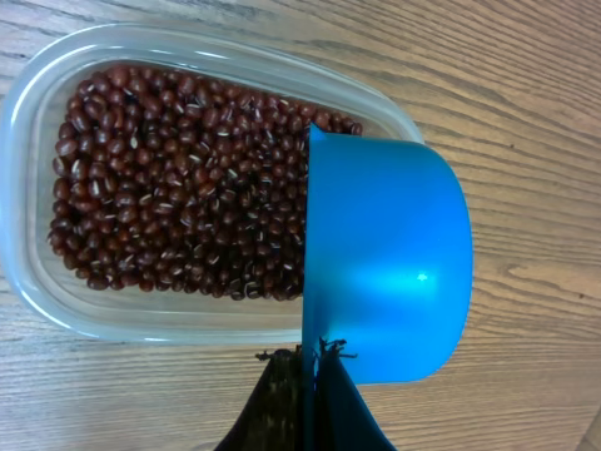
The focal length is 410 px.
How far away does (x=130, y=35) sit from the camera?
12.5 centimetres

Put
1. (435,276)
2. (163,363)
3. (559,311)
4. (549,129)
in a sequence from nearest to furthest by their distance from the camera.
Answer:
(435,276), (163,363), (549,129), (559,311)

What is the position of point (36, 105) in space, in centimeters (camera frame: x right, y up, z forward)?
(-7.9, 3.6, 12.4)

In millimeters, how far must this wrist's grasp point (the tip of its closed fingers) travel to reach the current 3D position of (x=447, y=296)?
39

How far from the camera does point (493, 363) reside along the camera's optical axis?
0.37m

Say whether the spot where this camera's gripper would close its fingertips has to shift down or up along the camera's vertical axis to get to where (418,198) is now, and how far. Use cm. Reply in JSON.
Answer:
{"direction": "up", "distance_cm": 4.2}

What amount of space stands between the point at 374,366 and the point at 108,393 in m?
0.21

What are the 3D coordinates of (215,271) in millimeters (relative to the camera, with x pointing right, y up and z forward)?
(-38, -20, 184)

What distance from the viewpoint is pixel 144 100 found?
157 mm

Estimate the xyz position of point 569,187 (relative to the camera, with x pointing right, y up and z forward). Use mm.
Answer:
(213, 30, 311)

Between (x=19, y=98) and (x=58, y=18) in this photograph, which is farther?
(x=58, y=18)

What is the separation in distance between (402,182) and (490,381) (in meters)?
0.35

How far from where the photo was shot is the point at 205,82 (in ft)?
0.53

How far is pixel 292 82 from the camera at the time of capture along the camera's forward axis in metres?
0.14

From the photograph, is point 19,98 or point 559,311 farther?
point 559,311

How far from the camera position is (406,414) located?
357mm

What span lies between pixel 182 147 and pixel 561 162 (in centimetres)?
28.0

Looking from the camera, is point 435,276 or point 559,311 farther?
point 559,311

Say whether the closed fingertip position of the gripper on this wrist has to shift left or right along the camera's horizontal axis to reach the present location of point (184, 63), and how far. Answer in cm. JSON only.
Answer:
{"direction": "left", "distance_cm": 4.1}

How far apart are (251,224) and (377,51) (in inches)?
4.79

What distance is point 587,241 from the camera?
0.34m

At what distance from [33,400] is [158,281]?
0.14m

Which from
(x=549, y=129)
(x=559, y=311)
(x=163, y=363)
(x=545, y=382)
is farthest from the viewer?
(x=545, y=382)

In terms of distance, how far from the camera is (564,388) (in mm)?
429

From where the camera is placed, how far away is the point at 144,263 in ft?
0.56

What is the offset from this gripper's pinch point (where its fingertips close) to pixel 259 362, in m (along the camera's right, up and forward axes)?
(-0.031, -0.060, 0.187)
